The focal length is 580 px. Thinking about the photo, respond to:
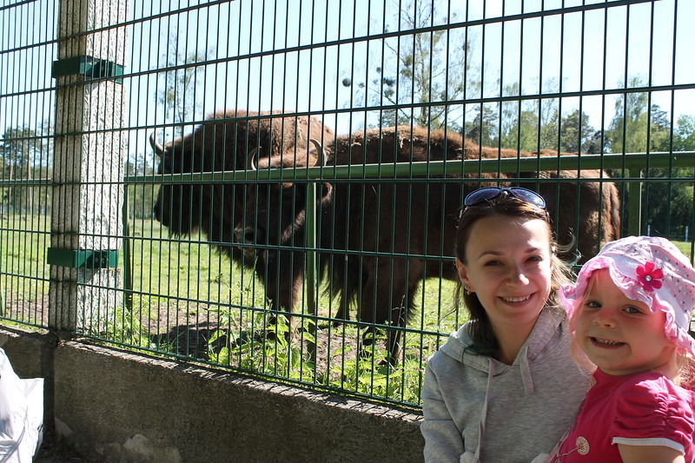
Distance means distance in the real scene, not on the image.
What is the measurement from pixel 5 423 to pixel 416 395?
2089 mm

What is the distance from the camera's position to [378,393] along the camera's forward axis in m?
3.23

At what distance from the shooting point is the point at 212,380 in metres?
3.47

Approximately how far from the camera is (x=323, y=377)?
132 inches

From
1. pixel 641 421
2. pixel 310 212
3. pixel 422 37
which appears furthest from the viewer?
pixel 310 212

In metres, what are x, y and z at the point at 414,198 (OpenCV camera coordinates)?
(0.59, -0.29, 5.08)

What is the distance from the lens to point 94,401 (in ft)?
13.3

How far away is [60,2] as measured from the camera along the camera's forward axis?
14.9 ft

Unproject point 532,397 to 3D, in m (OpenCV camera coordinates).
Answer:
(0.57, 0.51, 1.79)

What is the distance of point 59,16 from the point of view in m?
4.55

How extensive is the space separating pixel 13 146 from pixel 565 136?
452 cm

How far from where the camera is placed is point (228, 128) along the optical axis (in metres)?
7.22

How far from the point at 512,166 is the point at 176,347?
2390 millimetres

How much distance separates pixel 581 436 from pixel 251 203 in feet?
13.2

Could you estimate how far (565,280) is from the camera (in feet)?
6.59

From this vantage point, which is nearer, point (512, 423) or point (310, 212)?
point (512, 423)

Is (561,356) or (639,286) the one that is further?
(561,356)

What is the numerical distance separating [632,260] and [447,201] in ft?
12.3

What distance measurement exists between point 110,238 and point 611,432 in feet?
13.0

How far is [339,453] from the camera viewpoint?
9.78ft

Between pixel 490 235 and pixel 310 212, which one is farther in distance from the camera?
pixel 310 212

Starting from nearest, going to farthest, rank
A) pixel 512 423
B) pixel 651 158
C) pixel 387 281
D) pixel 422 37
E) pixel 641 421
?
1. pixel 641 421
2. pixel 512 423
3. pixel 651 158
4. pixel 422 37
5. pixel 387 281

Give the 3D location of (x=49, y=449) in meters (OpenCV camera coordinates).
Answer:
(-2.13, 1.56, 4.12)
